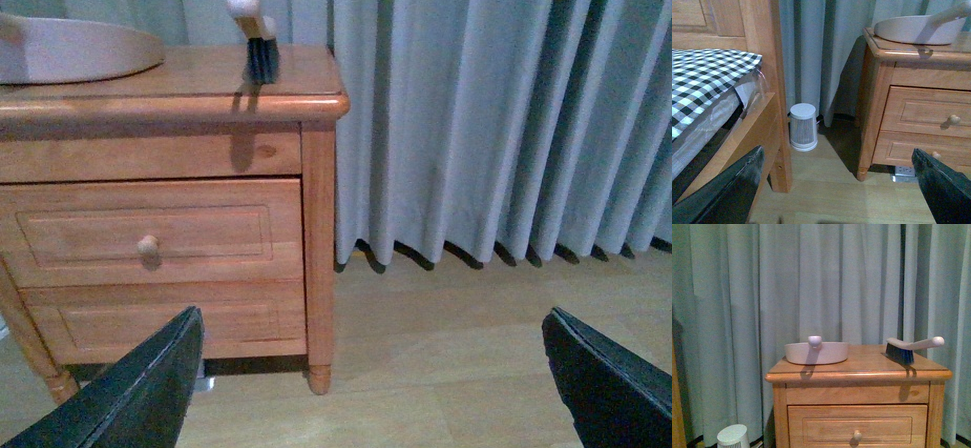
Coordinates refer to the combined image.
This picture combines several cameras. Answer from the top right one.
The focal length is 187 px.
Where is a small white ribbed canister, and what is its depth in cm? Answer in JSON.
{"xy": [803, 127], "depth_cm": 81.6}
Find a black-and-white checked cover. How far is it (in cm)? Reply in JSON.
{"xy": [705, 79], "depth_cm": 26.3}
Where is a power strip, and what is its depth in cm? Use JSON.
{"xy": [905, 171], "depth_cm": 74.0}
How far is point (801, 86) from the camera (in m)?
0.878
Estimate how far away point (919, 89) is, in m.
0.479
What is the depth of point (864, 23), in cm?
75.1
